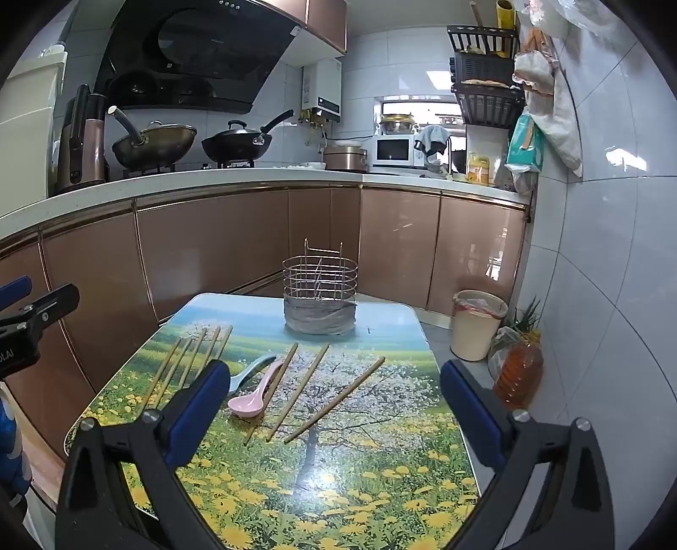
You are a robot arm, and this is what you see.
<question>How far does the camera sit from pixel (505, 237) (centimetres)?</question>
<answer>It's about 104.5 centimetres away.</answer>
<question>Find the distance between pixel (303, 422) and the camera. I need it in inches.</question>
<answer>I'd estimate 12.5 inches.</answer>
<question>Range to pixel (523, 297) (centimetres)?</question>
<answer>92.7 centimetres from the camera.</answer>
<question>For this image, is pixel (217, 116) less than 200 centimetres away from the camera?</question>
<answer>yes</answer>
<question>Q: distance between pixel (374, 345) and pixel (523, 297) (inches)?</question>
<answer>That's roughly 34.4 inches.</answer>
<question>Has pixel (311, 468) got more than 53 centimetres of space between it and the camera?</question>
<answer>no</answer>
